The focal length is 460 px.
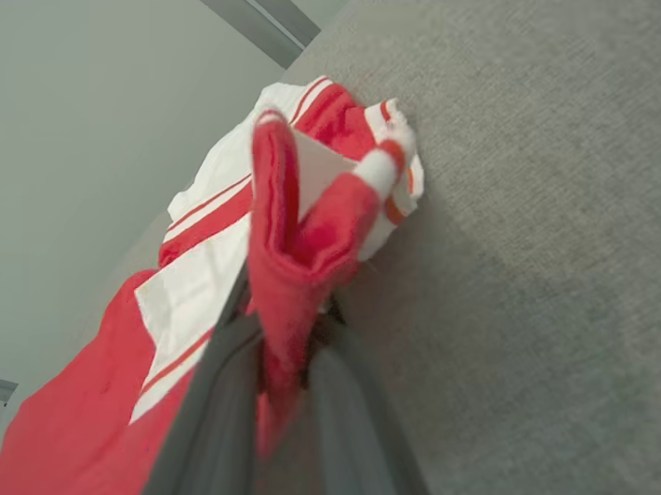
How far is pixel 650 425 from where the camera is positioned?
0.114 meters

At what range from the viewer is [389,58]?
0.782 feet

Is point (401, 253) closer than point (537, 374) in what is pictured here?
No

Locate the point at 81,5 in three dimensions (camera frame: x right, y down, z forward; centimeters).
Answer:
(-31.0, -30.5, 51.9)

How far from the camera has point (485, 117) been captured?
17.7 centimetres

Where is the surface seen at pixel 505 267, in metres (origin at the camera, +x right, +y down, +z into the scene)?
(0.053, 0.006, 0.149)

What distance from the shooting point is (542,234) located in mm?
146

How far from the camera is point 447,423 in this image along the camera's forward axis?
0.468 feet

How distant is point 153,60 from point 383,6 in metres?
0.432

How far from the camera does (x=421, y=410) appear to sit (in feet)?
0.489

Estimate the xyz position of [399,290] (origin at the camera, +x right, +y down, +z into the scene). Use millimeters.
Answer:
(25, 15, 172)

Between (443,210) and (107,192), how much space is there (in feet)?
2.218

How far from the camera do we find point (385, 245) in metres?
0.184

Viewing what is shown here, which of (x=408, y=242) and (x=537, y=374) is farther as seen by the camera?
(x=408, y=242)

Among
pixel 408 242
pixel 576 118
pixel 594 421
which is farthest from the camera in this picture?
pixel 408 242

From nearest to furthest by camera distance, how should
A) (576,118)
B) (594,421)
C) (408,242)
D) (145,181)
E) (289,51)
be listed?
1. (594,421)
2. (576,118)
3. (408,242)
4. (289,51)
5. (145,181)

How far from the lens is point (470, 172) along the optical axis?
17.2 centimetres

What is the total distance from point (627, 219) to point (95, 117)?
66.8 centimetres

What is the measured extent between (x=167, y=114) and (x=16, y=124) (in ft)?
0.716

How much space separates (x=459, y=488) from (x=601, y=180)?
0.096m

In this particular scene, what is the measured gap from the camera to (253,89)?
2.141ft

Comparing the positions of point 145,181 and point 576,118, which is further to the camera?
point 145,181

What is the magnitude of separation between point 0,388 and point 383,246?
113.5 centimetres
